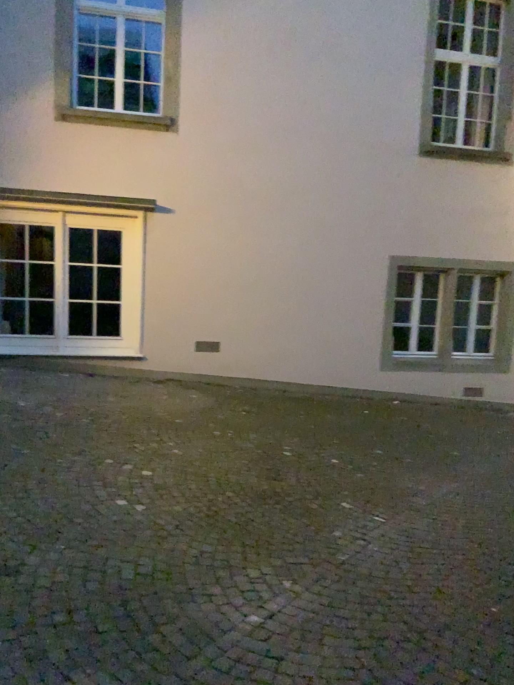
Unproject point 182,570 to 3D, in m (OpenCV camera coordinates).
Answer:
(-0.37, 1.19, 2.88)

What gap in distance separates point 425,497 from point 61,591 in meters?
2.78

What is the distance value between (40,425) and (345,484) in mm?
2524

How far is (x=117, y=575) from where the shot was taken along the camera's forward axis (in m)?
2.75

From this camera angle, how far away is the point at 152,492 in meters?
3.75

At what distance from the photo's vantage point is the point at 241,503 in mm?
3824

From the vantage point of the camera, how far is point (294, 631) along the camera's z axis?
8.16 feet

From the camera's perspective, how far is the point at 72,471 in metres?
3.90

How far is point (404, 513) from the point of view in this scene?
3.97m

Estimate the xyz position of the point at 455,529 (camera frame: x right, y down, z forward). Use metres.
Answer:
(1.30, 1.27, 3.72)

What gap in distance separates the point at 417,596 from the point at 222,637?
103 centimetres

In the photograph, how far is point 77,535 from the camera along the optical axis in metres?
3.07

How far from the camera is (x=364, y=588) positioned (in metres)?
2.89

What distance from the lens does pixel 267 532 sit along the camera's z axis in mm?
3453

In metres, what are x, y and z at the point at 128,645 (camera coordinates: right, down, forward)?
(-0.51, 1.25, 2.29)
